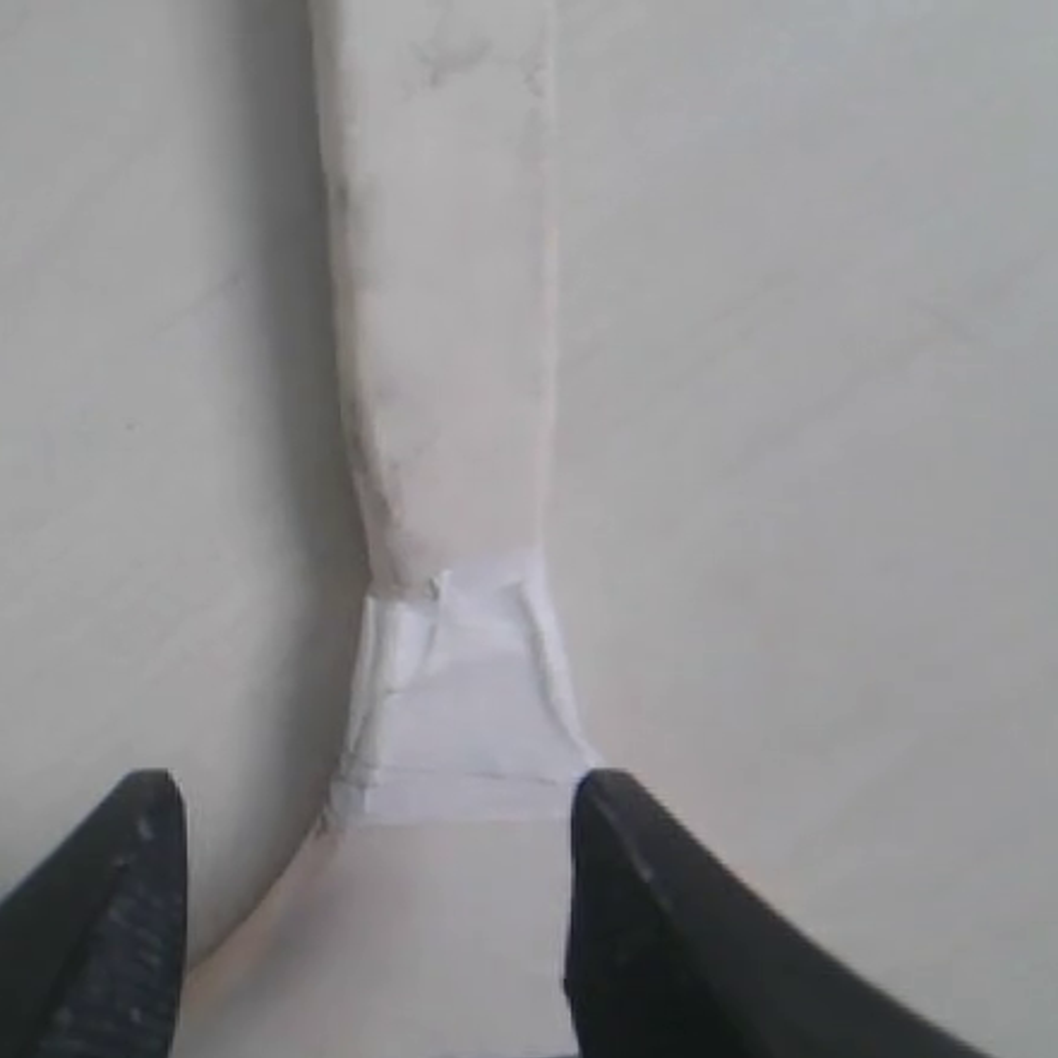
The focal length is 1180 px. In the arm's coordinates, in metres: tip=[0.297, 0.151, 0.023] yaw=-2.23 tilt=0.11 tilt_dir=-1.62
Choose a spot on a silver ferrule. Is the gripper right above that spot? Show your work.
Silver ferrule: pixel (469, 696)
Where the gripper would land: (363, 743)
Error right in the picture ≈ 0.014 m
Error up in the picture ≈ 0.005 m
Picture right, in the arm's axes = (cos(yaw), sin(yaw)) = (cos(-2.23), sin(-2.23)) = (-0.612, -0.790)
Picture up, in the arm's axes = (-sin(yaw), cos(yaw)) = (0.790, -0.612)
Move = error right · picture right + error up · picture up = 0.014 · (-0.612, -0.790) + 0.005 · (0.790, -0.612) = (-0.005, -0.014) m
New position = tip + move = (0.297, 0.151) + (-0.005, -0.014) = (0.292, 0.137) m
Length of the move = √((-0.005)² + (-0.014)²) = 0.015 m
Lined up (within 0.02 m)? 0.015 < 0.02, so yes
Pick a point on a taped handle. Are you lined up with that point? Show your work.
Taped handle: pixel (437, 361)
Where the gripper would land: (363, 743)
Error right in the picture ≈ 0.008 m
Error up in the picture ≈ 0.047 m
Picture right, in the arm's axes = (cos(yaw), sin(yaw)) = (cos(-2.23), sin(-2.23)) = (-0.612, -0.790)
Picture up, in the arm's axes = (-sin(yaw), cos(yaw)) = (0.790, -0.612)
Move = error right · picture right + error up · picture up = 0.008 · (-0.612, -0.790) + 0.047 · (0.790, -0.612) = (0.032, -0.035) m
New position = tip + move = (0.297, 0.151) + (0.032, -0.035) = (0.329, 0.116) m
Length of the move = √(0.032² + (-0.035)²) = 0.047 m
Lined up (within 0.02 m)? 0.047 ≥ 0.02, so no
